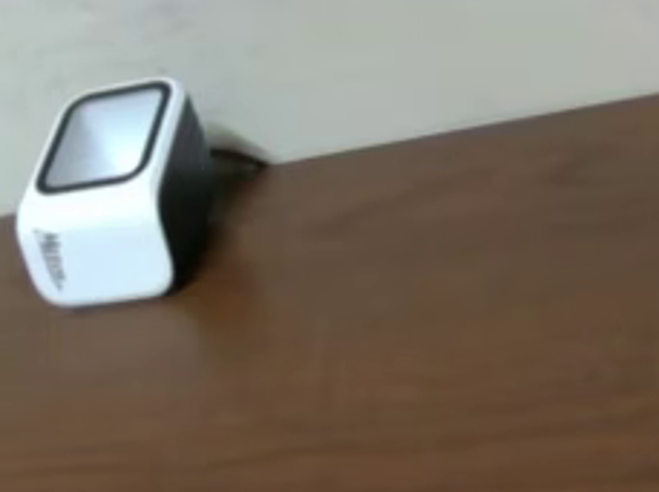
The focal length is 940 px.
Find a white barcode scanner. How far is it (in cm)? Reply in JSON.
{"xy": [113, 222], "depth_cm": 49.5}
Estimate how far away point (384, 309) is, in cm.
44.4
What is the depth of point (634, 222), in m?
0.455
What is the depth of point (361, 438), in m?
0.369
